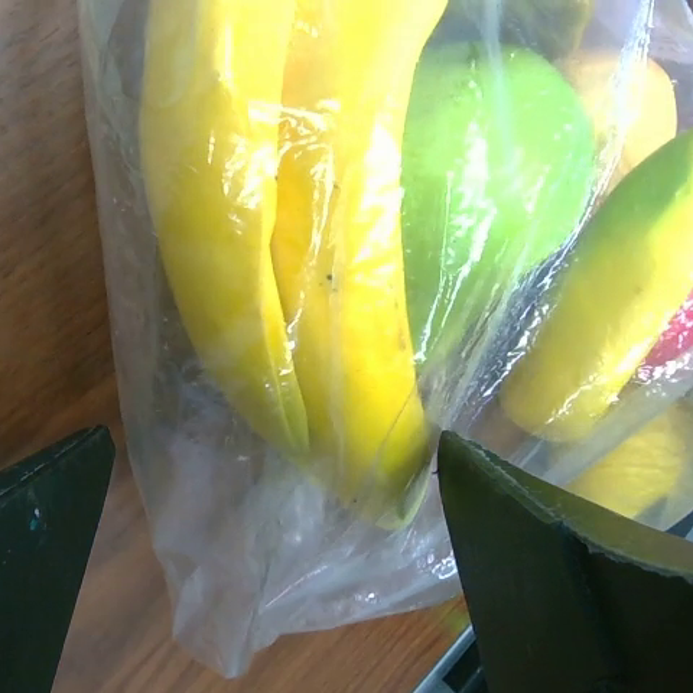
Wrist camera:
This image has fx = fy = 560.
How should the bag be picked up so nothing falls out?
Grip the plastic gently but firmly and lift it slowly, keeping its open end facing up.
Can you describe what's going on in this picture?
A clear plastic bag containing yellow bananas, a rounded green fruit and other colorful fruit-like items lies on a brown wood-grain surface. Two dark gripper jaws reach in from the bottom of the view, on either side of the bag's lower part. Light glints off the wrinkled plastic.
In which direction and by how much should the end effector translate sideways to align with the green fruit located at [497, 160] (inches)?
2.2 inches to the right
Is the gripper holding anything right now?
Nothing clearly gripped; its jaws are open around part of the plastic bag.
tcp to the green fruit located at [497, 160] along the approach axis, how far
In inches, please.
About 1.7 inches
